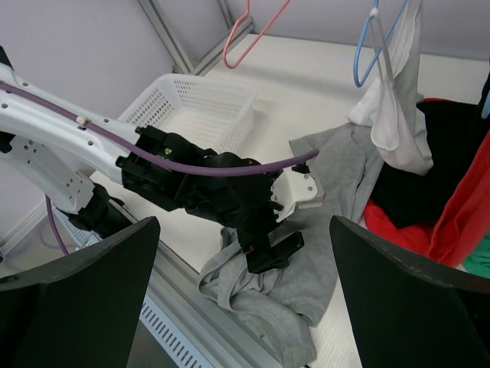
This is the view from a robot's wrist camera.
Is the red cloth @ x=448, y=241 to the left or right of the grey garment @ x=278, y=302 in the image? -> right
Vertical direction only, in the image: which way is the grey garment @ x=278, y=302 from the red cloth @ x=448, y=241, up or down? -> down
